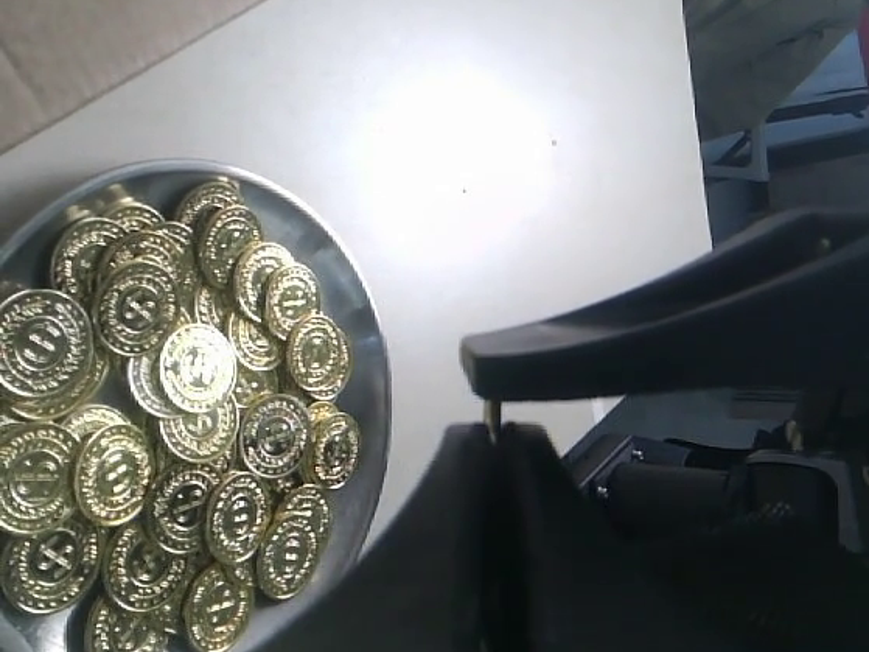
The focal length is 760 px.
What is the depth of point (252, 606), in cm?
31.4
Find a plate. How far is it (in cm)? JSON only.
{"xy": [39, 644], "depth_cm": 24.1}
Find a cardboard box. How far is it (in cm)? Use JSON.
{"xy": [95, 7], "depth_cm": 16.6}
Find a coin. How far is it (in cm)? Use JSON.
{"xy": [50, 567], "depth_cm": 24.6}
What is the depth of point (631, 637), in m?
0.065
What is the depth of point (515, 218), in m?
0.526
